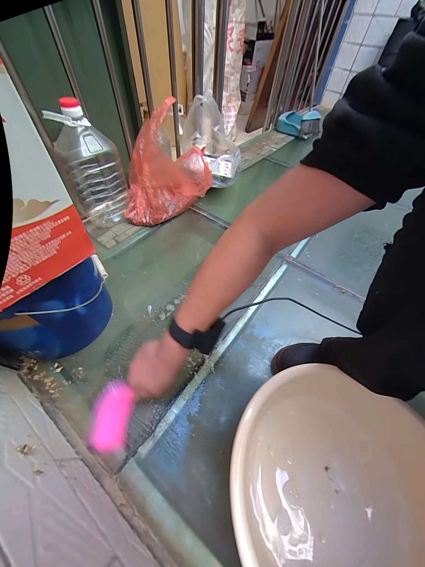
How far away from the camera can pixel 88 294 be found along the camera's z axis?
425mm

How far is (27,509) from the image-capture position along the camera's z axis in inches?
8.26

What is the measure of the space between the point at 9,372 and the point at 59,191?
573 millimetres

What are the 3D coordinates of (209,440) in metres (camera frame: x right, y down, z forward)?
(-0.006, 0.304, 0.408)

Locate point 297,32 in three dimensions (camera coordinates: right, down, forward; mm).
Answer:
(479, -1415, 1188)

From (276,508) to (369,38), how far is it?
112.76 inches

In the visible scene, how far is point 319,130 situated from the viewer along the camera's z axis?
151.9 cm

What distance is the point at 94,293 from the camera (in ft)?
1.452

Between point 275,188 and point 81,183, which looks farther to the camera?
point 81,183

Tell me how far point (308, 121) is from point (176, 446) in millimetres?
1880

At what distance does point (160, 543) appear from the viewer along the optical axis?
1.064 ft

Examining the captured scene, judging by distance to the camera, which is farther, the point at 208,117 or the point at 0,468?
the point at 208,117

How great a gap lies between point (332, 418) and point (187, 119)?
1.148 m

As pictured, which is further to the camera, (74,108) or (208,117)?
(208,117)

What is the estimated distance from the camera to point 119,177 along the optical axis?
2.311ft

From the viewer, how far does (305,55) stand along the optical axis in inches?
55.42

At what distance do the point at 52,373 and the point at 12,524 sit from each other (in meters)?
0.327

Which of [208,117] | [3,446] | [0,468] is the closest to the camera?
[0,468]

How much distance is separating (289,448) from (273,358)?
0.567 feet

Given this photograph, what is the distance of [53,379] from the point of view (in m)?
0.455

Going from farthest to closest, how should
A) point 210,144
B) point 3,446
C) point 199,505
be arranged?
point 210,144 → point 199,505 → point 3,446

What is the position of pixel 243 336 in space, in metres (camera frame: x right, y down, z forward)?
(0.079, 0.136, 0.540)

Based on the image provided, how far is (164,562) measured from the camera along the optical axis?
12.28 inches
